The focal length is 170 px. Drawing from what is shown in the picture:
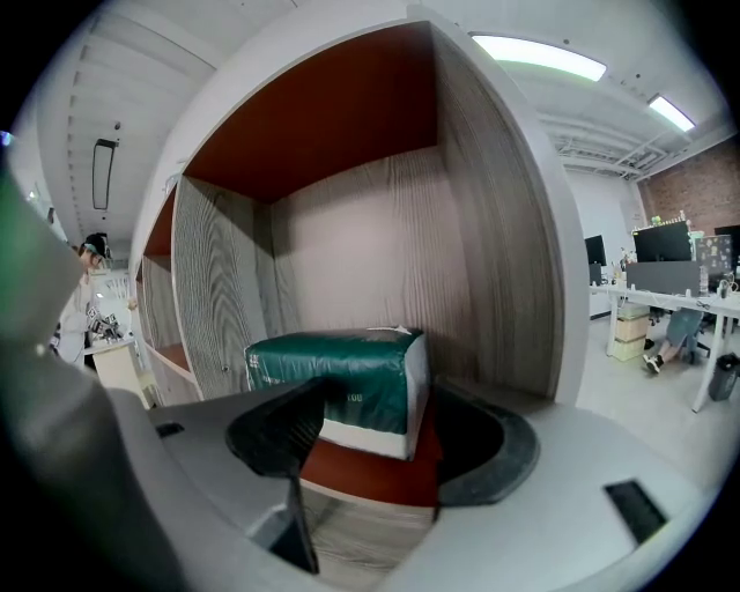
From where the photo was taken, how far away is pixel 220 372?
0.130m

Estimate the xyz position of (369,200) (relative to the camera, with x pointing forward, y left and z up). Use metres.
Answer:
(0.173, 0.004, 0.100)

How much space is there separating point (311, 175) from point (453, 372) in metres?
0.271

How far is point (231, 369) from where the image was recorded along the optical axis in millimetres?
143

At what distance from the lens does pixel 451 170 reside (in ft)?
0.428

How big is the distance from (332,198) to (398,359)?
0.184m

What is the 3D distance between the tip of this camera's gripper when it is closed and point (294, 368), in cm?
4.9

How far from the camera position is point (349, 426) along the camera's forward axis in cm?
10.6

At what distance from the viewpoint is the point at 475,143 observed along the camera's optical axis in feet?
0.242

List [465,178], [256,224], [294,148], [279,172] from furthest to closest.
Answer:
[256,224], [279,172], [294,148], [465,178]

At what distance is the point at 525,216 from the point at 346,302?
0.561 feet

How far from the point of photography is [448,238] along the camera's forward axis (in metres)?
0.153

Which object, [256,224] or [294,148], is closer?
[294,148]

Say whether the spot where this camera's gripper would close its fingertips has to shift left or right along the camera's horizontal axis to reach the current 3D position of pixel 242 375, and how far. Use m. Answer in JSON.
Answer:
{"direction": "left", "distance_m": 0.135}

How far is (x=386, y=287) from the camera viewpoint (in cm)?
17.7

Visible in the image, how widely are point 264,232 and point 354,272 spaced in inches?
5.55

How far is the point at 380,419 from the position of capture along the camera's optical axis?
96 mm

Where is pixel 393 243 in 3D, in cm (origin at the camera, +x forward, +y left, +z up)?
(17.0, -2.0, 5.1)

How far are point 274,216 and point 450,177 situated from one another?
8.78 inches

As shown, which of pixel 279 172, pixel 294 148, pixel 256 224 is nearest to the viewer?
pixel 294 148

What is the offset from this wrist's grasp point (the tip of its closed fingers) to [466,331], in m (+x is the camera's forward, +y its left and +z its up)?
(0.049, -0.097, 0.017)

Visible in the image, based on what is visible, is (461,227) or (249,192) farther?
(249,192)

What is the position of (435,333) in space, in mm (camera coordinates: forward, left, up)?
(166, -61, -39)

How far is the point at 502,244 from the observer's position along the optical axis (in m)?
0.080

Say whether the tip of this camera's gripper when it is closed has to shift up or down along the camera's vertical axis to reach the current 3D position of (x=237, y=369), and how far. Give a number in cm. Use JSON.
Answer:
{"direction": "down", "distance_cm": 2.6}

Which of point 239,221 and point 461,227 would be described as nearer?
point 461,227

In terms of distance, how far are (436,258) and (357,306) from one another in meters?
0.095
